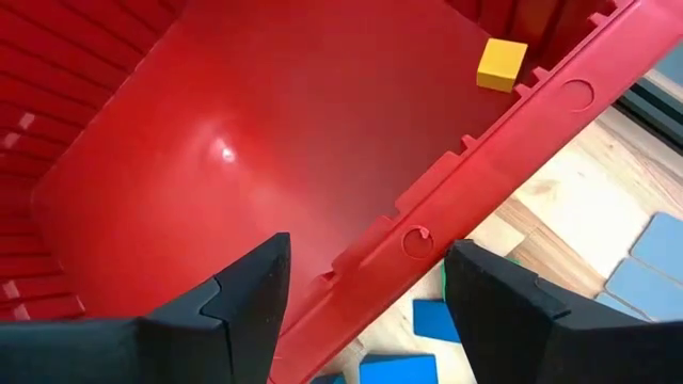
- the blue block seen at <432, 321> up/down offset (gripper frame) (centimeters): down: 14.9
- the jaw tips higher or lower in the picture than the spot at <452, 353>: higher
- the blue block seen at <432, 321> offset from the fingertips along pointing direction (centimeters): 13.8
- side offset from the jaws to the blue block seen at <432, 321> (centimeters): right: 6.7
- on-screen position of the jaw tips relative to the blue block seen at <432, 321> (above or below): above
